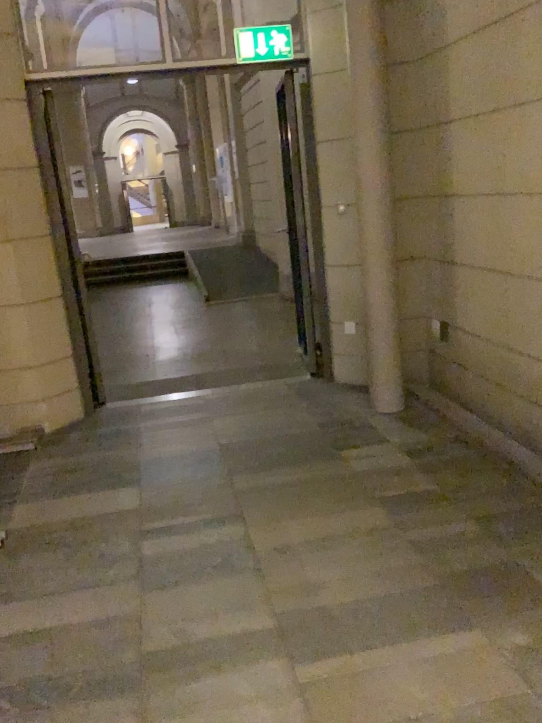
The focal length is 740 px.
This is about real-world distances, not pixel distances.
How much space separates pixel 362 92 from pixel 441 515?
2617 mm

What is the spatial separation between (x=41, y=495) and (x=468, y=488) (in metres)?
2.07

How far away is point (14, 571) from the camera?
292 cm

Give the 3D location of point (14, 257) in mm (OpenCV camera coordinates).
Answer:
(-1571, -636, 4509)

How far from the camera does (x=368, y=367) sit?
4.83 metres

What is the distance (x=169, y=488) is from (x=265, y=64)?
2.84 meters

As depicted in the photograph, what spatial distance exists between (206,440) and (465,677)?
240cm

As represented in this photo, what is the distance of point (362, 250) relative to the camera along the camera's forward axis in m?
4.56

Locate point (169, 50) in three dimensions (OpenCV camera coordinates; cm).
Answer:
(-66, -202, 481)

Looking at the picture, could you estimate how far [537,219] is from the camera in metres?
3.41

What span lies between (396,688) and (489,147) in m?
2.75

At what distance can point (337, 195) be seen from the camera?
4.83 meters

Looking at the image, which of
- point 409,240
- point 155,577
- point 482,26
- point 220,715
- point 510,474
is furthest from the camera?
point 409,240

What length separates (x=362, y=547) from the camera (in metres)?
2.86

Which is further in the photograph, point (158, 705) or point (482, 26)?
point (482, 26)

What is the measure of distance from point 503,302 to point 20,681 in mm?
2863

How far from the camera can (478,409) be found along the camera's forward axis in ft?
14.0

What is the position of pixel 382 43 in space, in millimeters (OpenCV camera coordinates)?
(715, -2035, 4727)

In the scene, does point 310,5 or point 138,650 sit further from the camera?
point 310,5

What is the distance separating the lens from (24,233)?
14.9 feet

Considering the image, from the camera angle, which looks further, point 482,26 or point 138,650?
point 482,26

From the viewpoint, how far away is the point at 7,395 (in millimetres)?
4553

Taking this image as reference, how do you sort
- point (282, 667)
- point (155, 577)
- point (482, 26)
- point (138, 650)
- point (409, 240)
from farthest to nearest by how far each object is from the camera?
point (409, 240), point (482, 26), point (155, 577), point (138, 650), point (282, 667)
